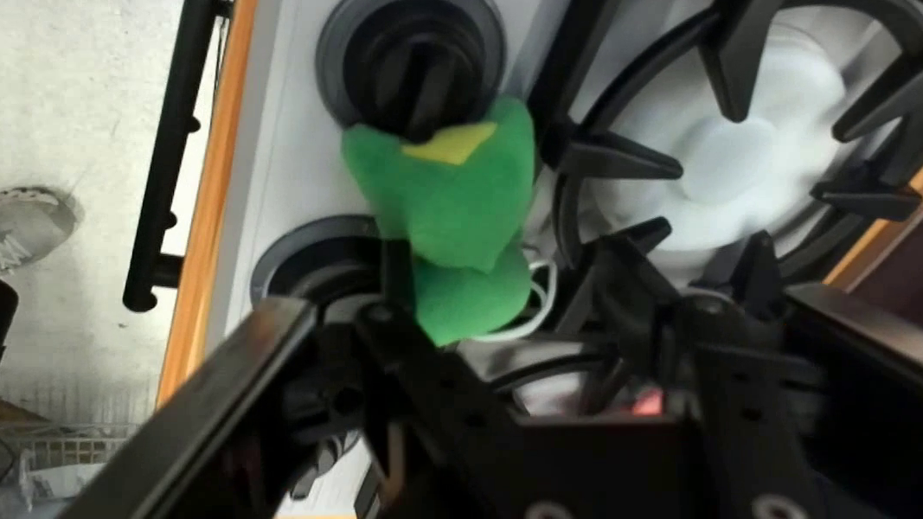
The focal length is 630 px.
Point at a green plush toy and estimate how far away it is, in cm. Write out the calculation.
Position in the image: (456, 215)
Endpoints: (436, 133), (476, 336)
Size in pixels = sqrt((476 - 436)^2 + (336 - 133)^2) = 207 px
Physical size ≈ 5.3 cm
Distance = focal length * physical size / size in pixels = 630 * 5.3 / 207 = 16.1 cm
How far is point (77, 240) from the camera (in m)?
0.901
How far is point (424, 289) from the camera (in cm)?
15.6
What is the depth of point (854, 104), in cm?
18.2
